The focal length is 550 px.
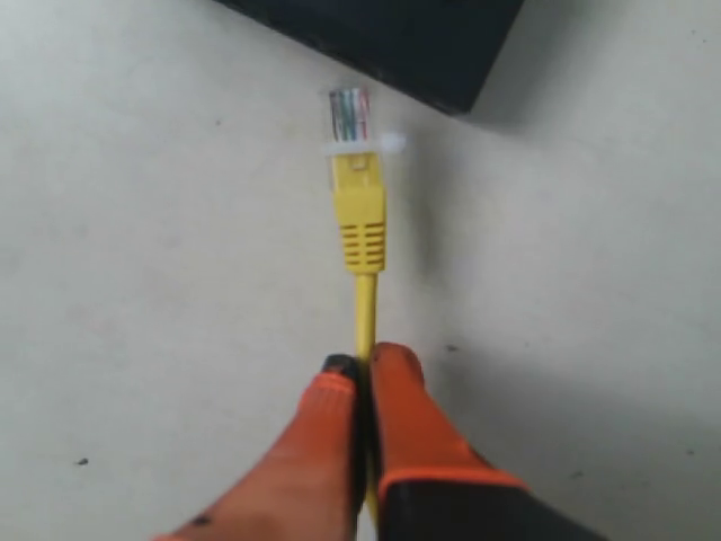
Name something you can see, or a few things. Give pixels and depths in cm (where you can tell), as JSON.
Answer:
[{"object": "clear plug", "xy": [349, 117]}, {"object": "black network box", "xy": [394, 41], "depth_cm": 11.1}, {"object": "yellow ethernet cable", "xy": [366, 311]}]

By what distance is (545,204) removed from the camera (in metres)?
0.142

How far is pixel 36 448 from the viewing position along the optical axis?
15.8 centimetres

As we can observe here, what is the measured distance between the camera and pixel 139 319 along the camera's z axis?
15.1cm

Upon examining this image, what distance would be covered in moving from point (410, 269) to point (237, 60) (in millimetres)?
68

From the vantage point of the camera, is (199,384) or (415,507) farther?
(199,384)

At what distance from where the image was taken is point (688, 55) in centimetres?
13.4

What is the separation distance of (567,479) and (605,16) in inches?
4.77

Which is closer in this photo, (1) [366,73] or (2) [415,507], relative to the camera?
(2) [415,507]

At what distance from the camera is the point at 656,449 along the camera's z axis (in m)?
0.153

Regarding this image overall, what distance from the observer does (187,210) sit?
0.145 meters

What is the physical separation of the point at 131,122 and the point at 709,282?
0.501 ft

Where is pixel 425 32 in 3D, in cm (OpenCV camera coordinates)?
(1.3, -4.3, 11.1)

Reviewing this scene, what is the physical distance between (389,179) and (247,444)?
8.4 cm

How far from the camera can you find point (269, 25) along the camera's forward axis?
0.131 m

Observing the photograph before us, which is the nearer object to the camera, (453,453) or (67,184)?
(453,453)

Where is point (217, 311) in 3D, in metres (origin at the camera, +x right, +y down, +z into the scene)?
(-0.038, 0.017, 0.150)

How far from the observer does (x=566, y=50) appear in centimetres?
13.4
